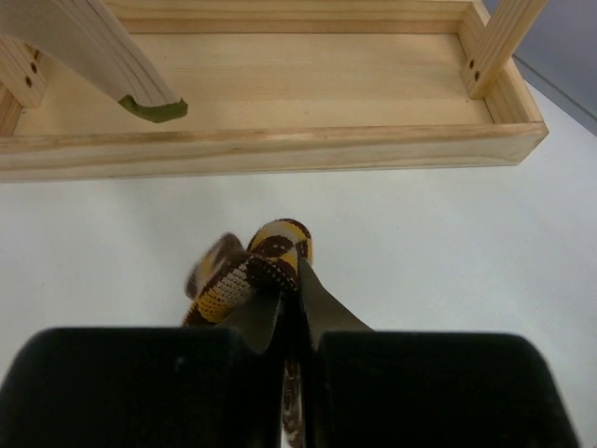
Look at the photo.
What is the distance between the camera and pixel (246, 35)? Approx. 47.2 centimeters
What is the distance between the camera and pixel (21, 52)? Approx. 37.5 centimeters
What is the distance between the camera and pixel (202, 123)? Approx. 40.1 centimeters
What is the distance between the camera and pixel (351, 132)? Approx. 34.7 centimeters
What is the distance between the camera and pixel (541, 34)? Approx. 52.6 centimeters
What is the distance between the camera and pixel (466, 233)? Approx. 36.4 centimeters
